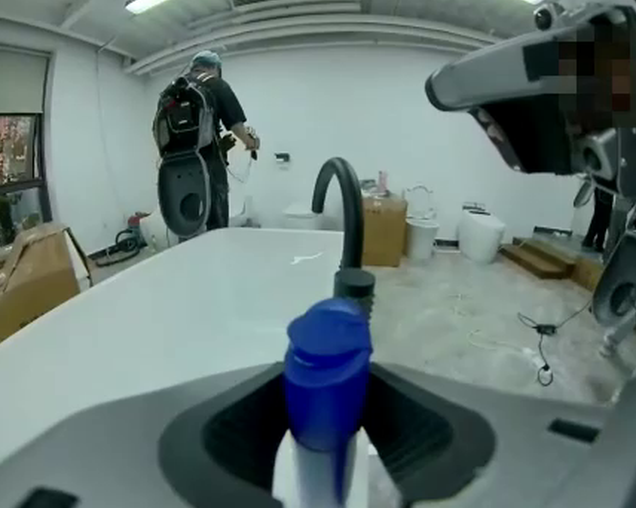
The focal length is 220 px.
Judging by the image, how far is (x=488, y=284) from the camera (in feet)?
5.285

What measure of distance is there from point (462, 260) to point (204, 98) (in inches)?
101.27

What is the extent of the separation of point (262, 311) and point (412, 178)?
221.9 cm

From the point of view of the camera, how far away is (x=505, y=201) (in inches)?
90.61

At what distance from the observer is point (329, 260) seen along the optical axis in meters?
1.044

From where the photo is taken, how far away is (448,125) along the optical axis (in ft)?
7.001

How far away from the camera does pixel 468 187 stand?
2.333 metres

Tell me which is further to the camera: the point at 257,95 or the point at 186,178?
the point at 257,95

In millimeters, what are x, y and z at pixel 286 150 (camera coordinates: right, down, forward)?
(-383, -1218, 2492)

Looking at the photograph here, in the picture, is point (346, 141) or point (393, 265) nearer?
point (393, 265)

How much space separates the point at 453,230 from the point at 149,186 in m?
4.188

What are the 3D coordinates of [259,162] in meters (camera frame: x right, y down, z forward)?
(-0.720, -1.111, 2.576)

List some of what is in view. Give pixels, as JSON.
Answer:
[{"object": "plastic bottle", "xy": [326, 452]}]

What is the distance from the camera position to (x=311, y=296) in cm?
108.9

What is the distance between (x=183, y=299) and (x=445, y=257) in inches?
92.59

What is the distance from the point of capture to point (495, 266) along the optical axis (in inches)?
76.31

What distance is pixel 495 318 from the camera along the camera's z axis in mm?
1185
